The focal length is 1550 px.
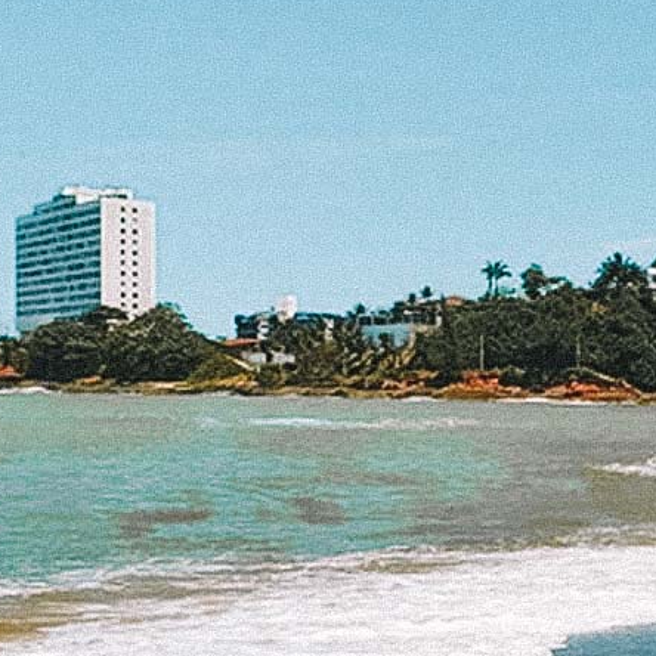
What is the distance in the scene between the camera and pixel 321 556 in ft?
52.6

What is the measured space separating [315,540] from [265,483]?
12.3 metres

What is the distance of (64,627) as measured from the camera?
35.8 ft

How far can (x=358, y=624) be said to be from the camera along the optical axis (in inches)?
412

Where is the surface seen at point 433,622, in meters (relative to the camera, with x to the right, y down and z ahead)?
(0.72, 2.02, 10.48)

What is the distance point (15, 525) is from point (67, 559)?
15.6 feet

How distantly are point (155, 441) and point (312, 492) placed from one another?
2952cm

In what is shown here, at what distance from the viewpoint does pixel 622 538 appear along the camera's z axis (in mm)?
17732

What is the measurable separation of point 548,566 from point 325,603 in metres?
3.42

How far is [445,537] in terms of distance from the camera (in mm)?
18598

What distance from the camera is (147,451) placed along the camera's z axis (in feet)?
154

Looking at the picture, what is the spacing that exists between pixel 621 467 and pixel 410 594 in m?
25.6

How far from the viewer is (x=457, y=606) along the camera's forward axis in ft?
37.4

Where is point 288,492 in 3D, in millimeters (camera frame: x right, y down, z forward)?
(-697, 2938, 27465)

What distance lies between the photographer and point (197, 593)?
12837 mm

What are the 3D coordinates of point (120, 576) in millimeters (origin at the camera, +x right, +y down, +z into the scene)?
(-1957, 2346, 14478)

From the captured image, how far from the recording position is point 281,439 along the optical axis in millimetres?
59320

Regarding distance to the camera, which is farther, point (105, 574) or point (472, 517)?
point (472, 517)

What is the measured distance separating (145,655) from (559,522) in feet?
39.6
